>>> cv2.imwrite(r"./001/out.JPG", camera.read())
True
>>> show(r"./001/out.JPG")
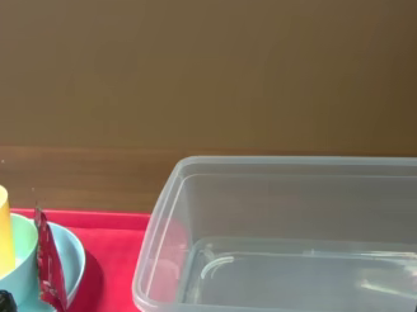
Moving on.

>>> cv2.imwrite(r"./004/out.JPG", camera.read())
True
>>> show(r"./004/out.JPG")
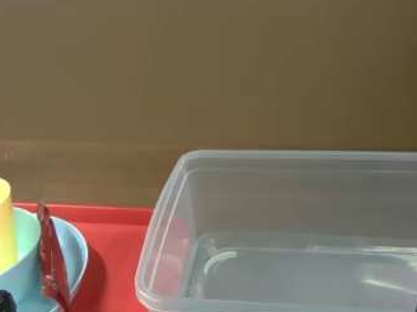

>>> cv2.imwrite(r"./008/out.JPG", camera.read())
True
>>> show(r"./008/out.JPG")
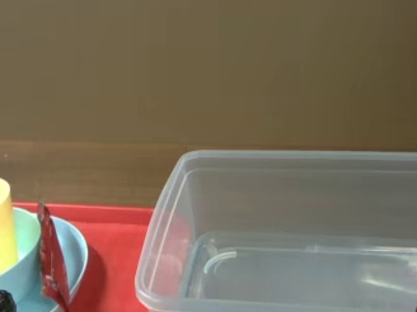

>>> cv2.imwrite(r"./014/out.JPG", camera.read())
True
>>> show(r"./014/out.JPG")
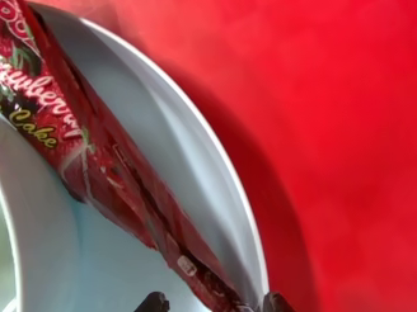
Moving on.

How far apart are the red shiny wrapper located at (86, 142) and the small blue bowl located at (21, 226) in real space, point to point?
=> A straight line from the red shiny wrapper located at (86, 142) to the small blue bowl located at (21, 226) would be 2.8 cm long.
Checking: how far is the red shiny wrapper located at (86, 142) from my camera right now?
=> Along the camera's viewing axis, the red shiny wrapper located at (86, 142) is 10.9 cm out.
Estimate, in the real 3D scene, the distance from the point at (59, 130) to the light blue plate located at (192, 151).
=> The Euclidean distance from the point at (59, 130) to the light blue plate located at (192, 151) measures 3.7 cm.
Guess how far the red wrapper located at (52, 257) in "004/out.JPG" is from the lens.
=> In camera coordinates, the red wrapper located at (52, 257) in "004/out.JPG" has a depth of 31.3 cm.
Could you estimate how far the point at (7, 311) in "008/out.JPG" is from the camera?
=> The distance from the camera to the point at (7, 311) in "008/out.JPG" comes out to 9.1 cm.
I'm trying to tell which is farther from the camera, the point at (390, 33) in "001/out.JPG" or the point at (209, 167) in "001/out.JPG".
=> Between the point at (209, 167) in "001/out.JPG" and the point at (390, 33) in "001/out.JPG", the one that lies farther from the camera is the point at (390, 33) in "001/out.JPG".
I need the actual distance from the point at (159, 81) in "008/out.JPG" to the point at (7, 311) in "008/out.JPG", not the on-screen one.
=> A string stretched from the point at (159, 81) in "008/out.JPG" to the point at (7, 311) in "008/out.JPG" would measure 51.8 cm.
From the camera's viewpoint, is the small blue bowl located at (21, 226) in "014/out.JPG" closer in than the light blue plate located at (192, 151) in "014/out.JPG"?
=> Yes
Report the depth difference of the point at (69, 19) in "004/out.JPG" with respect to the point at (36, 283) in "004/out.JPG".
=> Relative to the camera, the point at (69, 19) in "004/out.JPG" is deeper than the point at (36, 283) in "004/out.JPG" by 24.3 cm.
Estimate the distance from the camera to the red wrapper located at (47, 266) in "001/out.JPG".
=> The photo places the red wrapper located at (47, 266) in "001/out.JPG" at a depth of 31.2 cm.
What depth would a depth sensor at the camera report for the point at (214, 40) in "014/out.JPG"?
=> The distance from the camera to the point at (214, 40) in "014/out.JPG" comes out to 13.3 cm.
